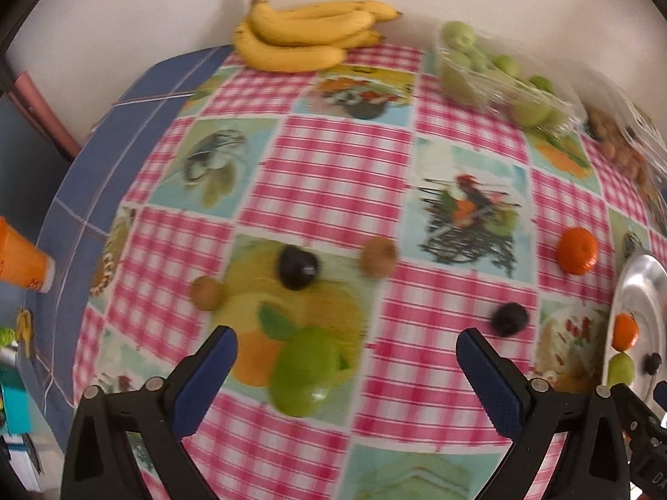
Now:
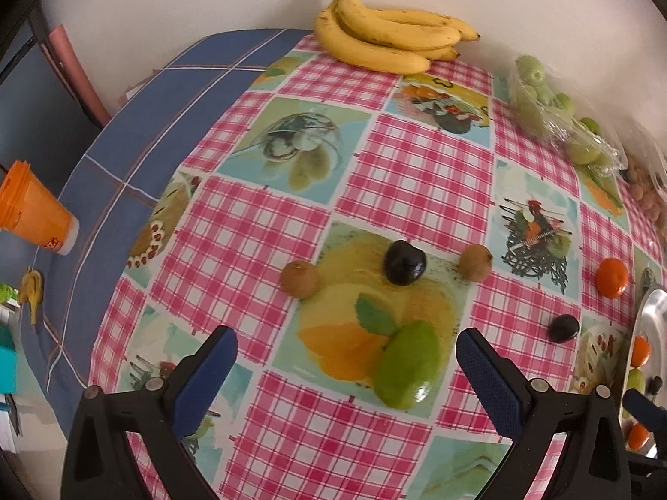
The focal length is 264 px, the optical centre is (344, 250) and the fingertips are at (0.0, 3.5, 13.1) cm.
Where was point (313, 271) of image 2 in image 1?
[212, 285]
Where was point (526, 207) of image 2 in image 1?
[455, 184]
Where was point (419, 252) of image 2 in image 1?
[307, 254]
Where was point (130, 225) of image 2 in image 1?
[90, 260]
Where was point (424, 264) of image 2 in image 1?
[317, 266]
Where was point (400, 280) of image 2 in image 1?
[295, 285]
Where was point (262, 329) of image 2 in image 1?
[184, 341]
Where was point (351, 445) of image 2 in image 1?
[272, 450]
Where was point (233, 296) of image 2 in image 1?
[163, 313]
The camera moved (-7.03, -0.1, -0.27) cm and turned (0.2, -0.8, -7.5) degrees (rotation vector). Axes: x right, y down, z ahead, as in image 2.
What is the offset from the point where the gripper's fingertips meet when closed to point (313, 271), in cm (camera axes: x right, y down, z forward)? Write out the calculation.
In image 1: (212, 285)
Lens distortion: too large to triangulate
Estimated depth ~ 16.5 cm
Right of the camera = (x - centre x) * depth / focal length = (313 - 344) * 16.5 / 264 = -1.9 cm
Down from the camera = (y - centre y) * depth / focal length = (271 - 250) * 16.5 / 264 = 1.3 cm
From the fingertips = (right, down, depth) - fingertips = (-1.9, 1.3, 16.5) - (0.0, 3.5, 13.1) = (-1.9, -2.2, 3.4) cm
Would closing now pinch that exact spot? no
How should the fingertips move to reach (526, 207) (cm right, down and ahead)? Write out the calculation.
In image 1: (455, 184)
Lens distortion: too large to triangulate
Estimated depth ~ 20.2 cm
Right of the camera ~ 17.1 cm
Down from the camera ~ -4.0 cm
From the fingertips = (right, down, depth) - fingertips = (17.1, -4.0, 20.2) - (0.0, 3.5, 13.1) = (17.1, -7.5, 7.1) cm
Would closing now pinch that exact spot? no
